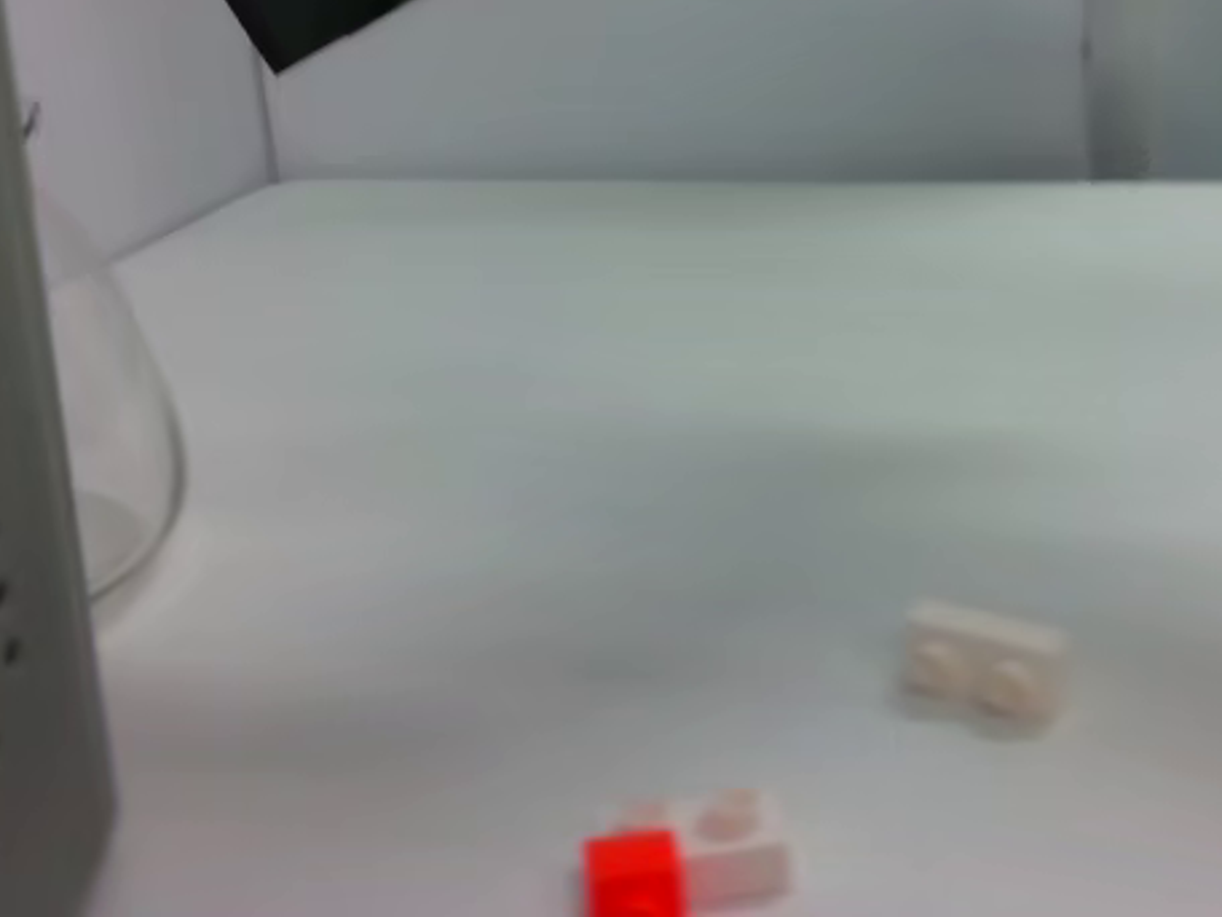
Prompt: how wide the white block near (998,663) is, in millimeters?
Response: The white block near (998,663): about 19 millimeters.

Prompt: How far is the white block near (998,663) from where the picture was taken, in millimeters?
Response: 325 millimeters, roughly.

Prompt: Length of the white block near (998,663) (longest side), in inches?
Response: Roughly 1.3 inches.

